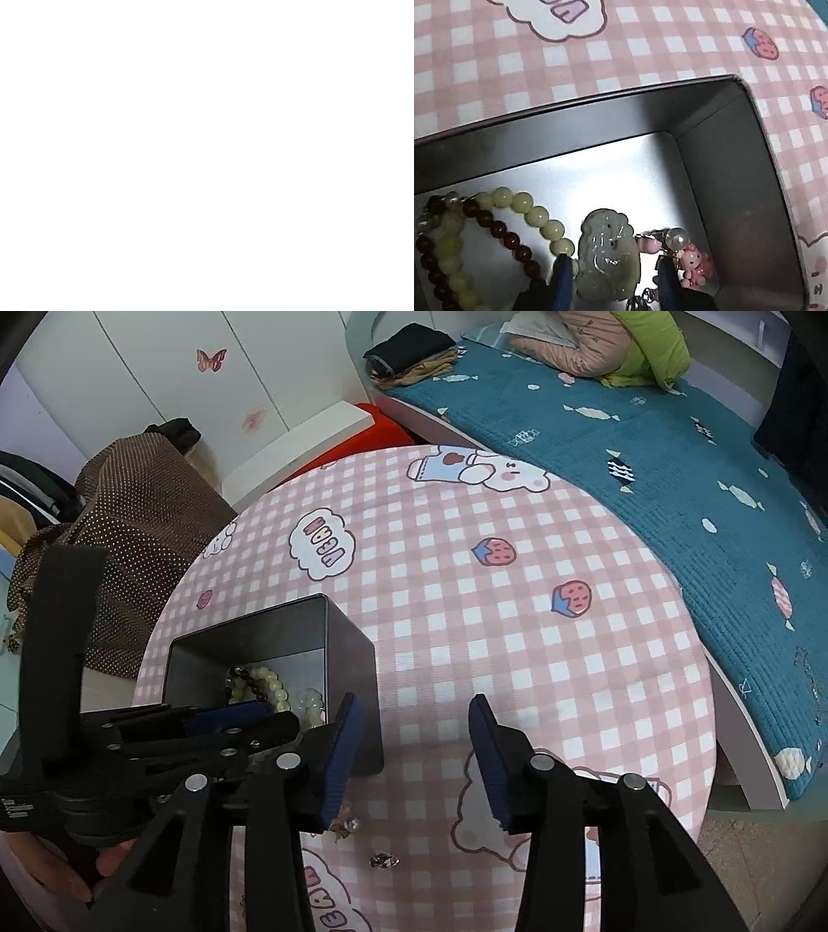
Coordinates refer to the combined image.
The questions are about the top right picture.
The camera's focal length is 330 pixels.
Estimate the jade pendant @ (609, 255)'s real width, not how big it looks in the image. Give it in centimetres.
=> Around 2.8cm.
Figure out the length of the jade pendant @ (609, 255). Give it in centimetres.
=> Around 4.3cm.
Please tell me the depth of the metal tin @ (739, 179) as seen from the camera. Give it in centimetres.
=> Around 13.0cm.
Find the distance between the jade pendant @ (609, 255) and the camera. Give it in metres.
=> Around 0.147m.
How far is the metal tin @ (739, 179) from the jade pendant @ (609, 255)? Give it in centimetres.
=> Around 6.6cm.
